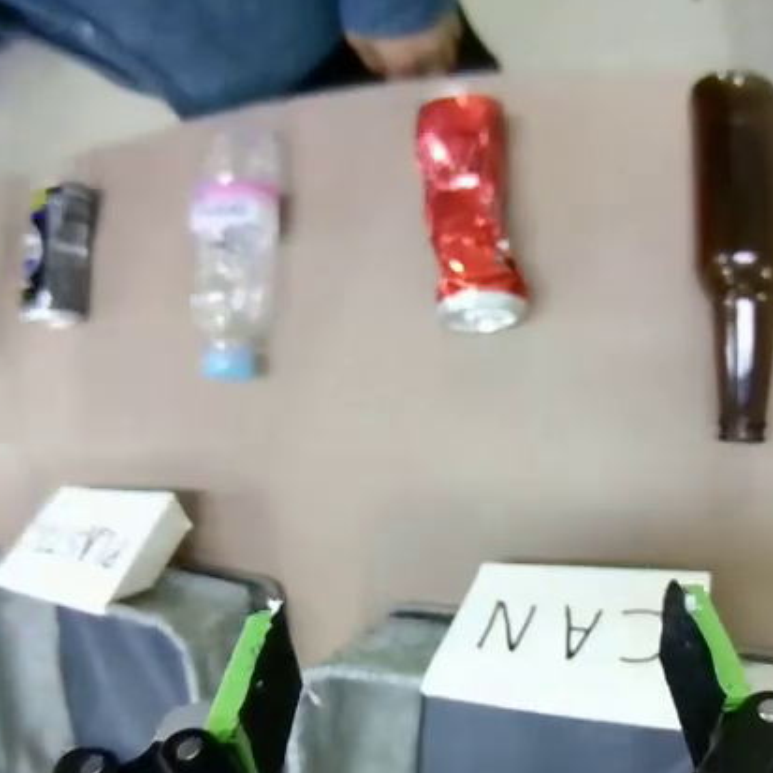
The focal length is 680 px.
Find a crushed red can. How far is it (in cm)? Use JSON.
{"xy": [459, 130], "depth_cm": 34.4}
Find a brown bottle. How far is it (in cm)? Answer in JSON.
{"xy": [738, 116], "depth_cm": 29.6}
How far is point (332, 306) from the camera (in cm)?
42.6
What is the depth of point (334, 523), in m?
0.432
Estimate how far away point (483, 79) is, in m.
0.387
